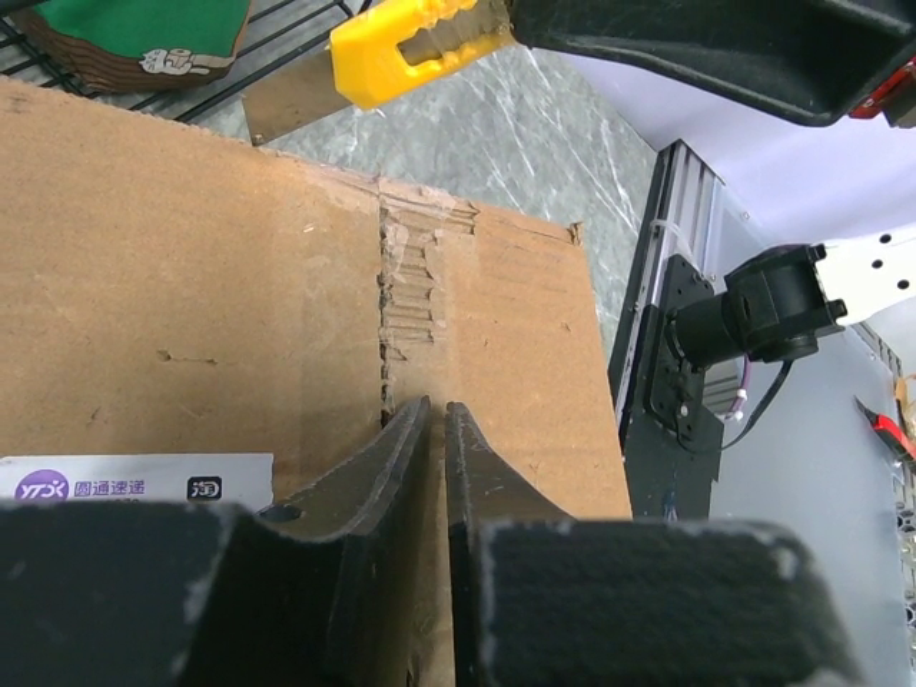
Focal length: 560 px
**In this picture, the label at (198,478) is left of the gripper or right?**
left

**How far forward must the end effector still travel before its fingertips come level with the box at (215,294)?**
approximately 0.010 m

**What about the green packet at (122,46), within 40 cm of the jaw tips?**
yes

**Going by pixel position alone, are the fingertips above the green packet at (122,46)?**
no

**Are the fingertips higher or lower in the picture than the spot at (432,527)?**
higher

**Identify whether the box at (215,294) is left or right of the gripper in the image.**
left

